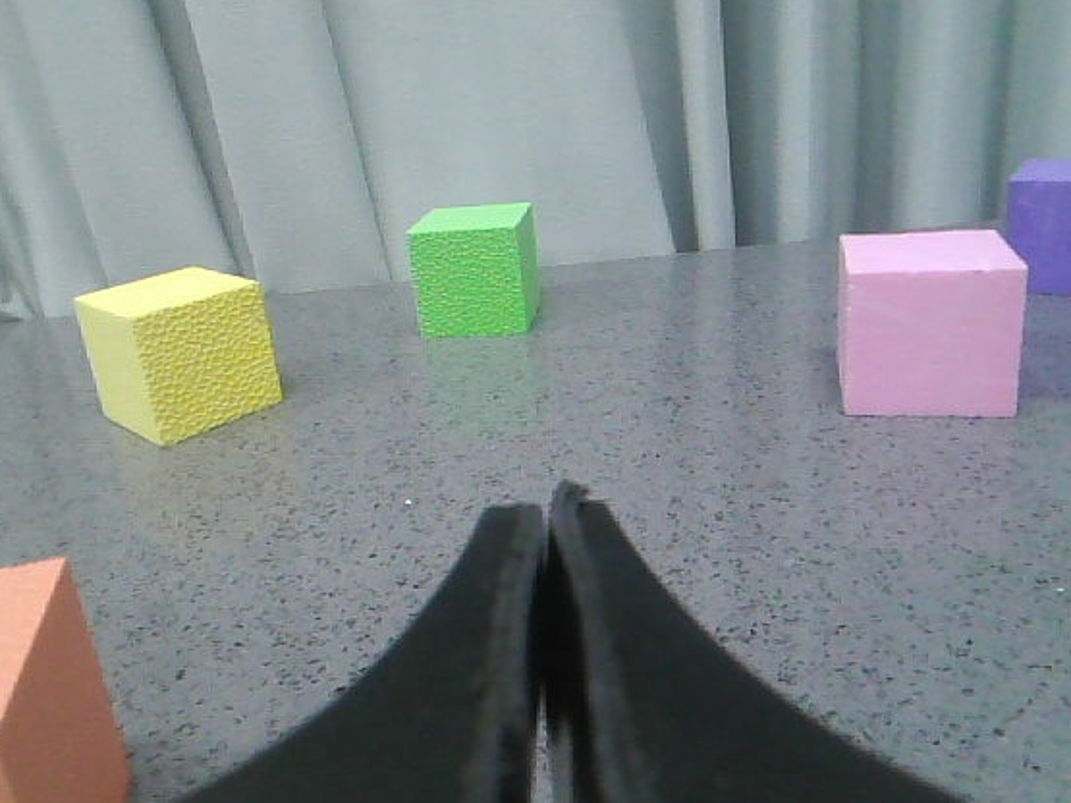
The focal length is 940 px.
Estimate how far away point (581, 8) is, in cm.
59.1
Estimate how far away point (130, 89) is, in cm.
59.0
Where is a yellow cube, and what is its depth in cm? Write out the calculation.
Position in the image: (178, 352)
Edge pixels: (93, 379), (270, 331)
Span in the image = sqrt((270 - 93)^2 + (379 - 331)^2) = 183 px
True span: about 8.6 cm
Distance from the camera = focal length * true span / span in the image = 940 * 8.6 / 183 = 44.2 cm
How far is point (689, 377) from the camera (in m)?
0.434
